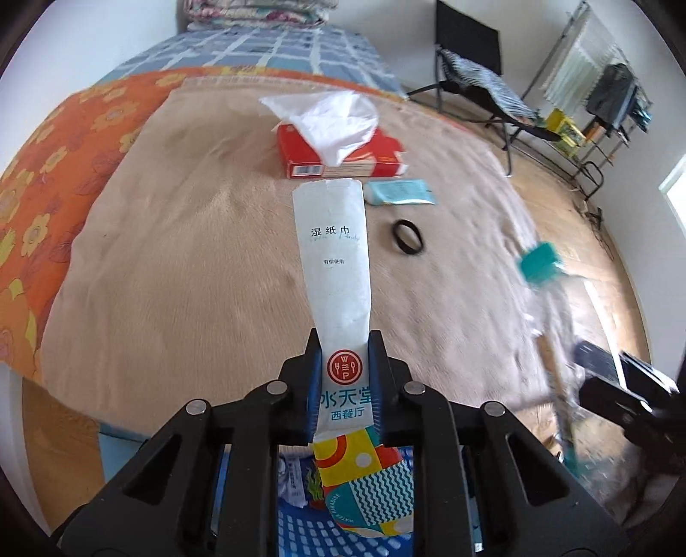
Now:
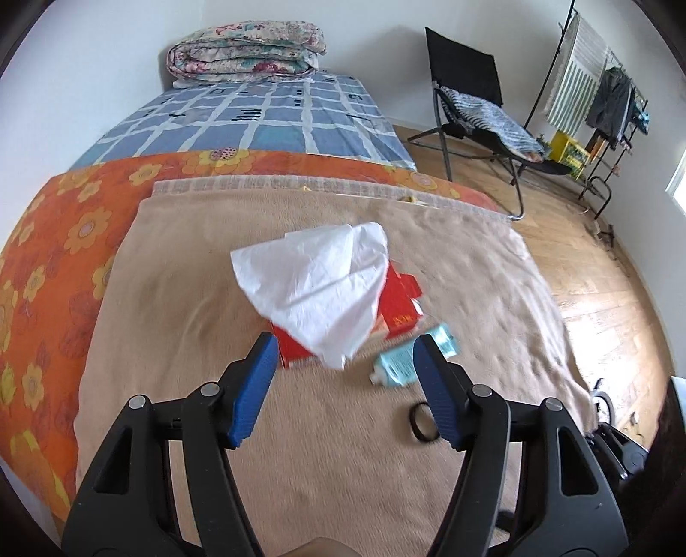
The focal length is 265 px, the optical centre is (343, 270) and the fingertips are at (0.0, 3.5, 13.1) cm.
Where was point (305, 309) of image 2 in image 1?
[314, 121]
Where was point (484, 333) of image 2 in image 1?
[459, 202]
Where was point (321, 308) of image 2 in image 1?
[326, 126]
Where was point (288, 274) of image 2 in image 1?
[303, 105]
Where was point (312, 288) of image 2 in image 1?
[320, 113]
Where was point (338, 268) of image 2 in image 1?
[339, 109]
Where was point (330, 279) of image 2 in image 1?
[333, 114]
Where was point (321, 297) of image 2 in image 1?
[326, 119]
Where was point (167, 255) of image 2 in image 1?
[195, 117]
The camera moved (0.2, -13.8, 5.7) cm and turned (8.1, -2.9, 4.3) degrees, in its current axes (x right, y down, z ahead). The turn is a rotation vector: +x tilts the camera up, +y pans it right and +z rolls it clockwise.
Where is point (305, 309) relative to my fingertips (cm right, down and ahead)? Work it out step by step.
Match in image 1: (314, 121)
Lens distortion: too large to triangulate
Estimated depth ≈ 19.3 cm
Right of the camera = (x - centre x) · depth / focal length = (305 - 343) · 19.3 / 265 = -2.8 cm
Down from the camera = (y - centre y) · depth / focal length = (309 - 270) · 19.3 / 265 = 2.8 cm
Offset = (right, down, depth) - fingertips = (-2.8, 2.8, 19.3) - (0.0, 3.5, 13.1) = (-2.8, -0.7, 6.2) cm
Is that point where the fingertips would close? no
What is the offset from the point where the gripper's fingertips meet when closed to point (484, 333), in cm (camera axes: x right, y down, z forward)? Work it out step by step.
Match in image 1: (459, 202)
Lens distortion: too large to triangulate
Estimated depth ≈ 28.1 cm
Right of the camera ≈ 17.0 cm
Down from the camera ≈ 7.7 cm
Offset = (right, down, depth) - fingertips = (17.0, 7.7, 28.1) - (0.0, 3.5, 13.1) = (17.0, 4.2, 15.0) cm
Is that point where the fingertips would close? no
